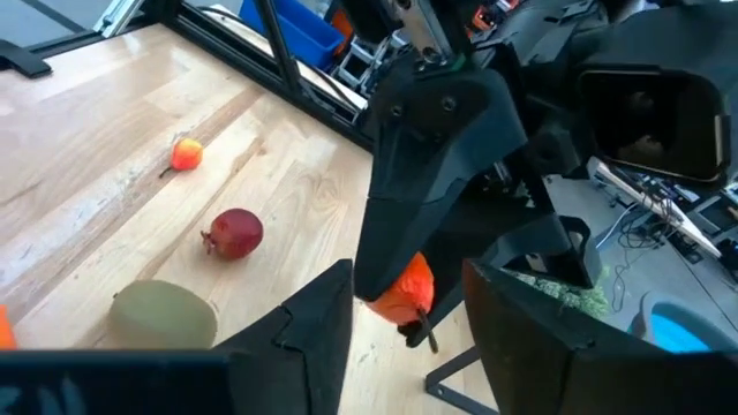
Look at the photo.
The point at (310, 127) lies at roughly 59.3 centimetres from the camera.
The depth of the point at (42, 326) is 24.4 centimetres.
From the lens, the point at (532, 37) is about 14.8 centimetres away.
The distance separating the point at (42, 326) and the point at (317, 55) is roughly 211.5 centimetres.
